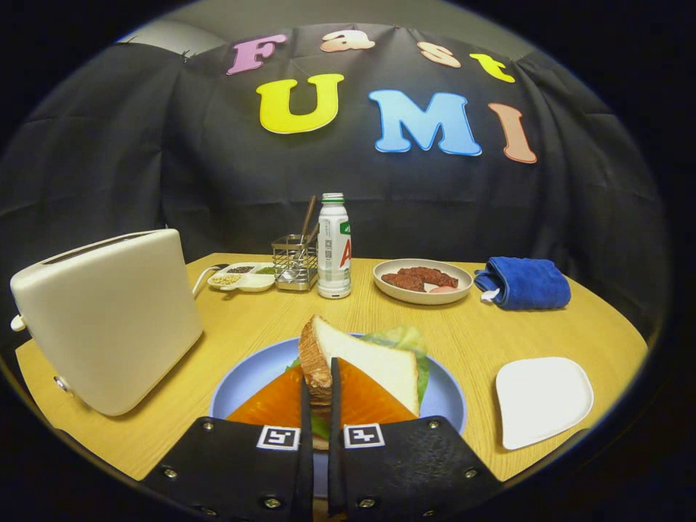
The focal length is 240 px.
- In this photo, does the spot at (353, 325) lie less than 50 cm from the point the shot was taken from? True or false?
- True.
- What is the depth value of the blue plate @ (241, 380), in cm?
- Roughly 18.5 cm.
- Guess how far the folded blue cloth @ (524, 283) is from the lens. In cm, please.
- Roughly 35.3 cm.
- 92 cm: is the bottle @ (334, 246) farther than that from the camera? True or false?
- False.
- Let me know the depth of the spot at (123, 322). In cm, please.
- Roughly 13.1 cm.
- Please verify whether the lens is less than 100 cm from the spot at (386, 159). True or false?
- True.
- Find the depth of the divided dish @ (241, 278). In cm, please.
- Roughly 48.4 cm.
